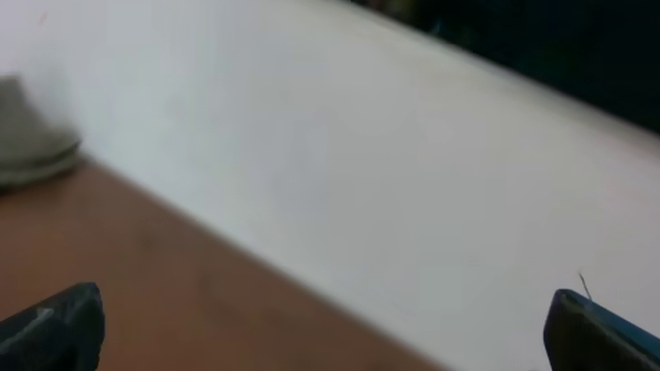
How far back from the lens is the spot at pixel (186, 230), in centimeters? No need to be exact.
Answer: 64 centimeters
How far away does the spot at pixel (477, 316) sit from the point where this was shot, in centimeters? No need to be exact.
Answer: 60 centimeters
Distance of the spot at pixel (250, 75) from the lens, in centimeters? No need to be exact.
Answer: 63 centimeters
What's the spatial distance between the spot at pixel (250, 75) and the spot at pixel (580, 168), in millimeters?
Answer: 440 millimeters
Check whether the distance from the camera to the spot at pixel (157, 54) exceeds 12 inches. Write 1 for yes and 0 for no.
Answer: 1
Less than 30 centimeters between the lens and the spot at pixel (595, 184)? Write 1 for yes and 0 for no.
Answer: 0
